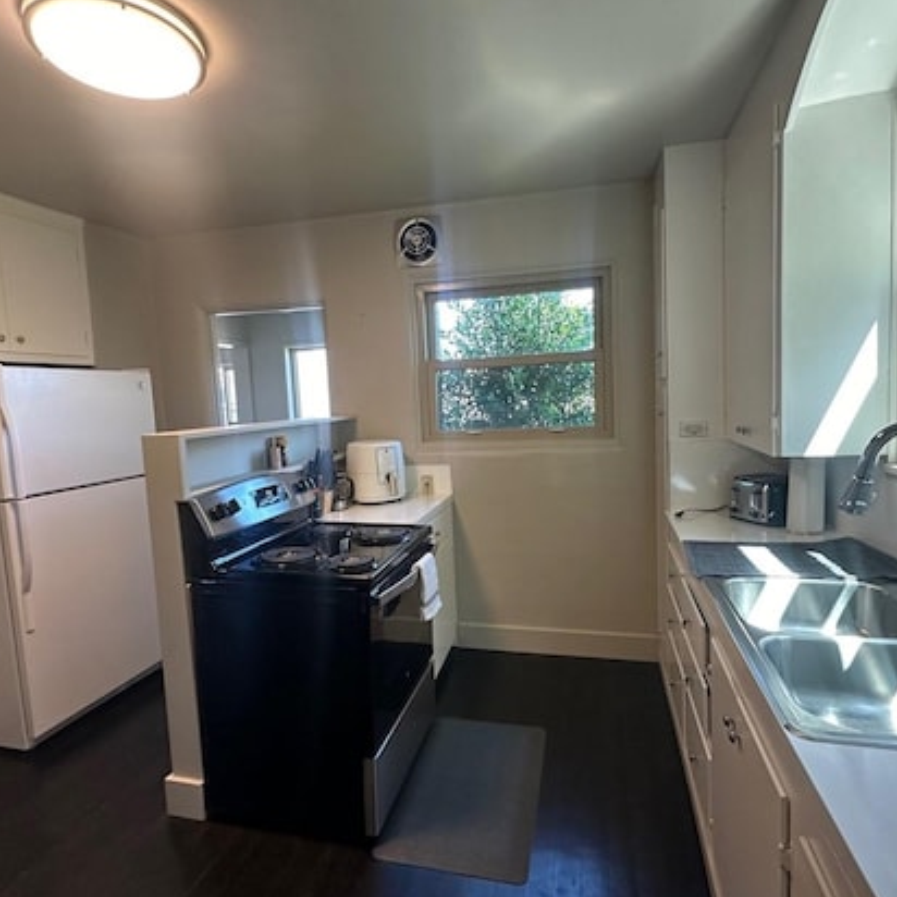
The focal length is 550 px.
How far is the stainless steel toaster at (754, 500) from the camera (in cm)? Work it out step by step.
Endpoints: (729, 500), (787, 500)
Real span ≈ 22.8 cm
Apparent span = 787 - 729 = 58 px
Distance = focal length × real span / apparent span = 550 × 22.8 / 58 = 216.2 cm
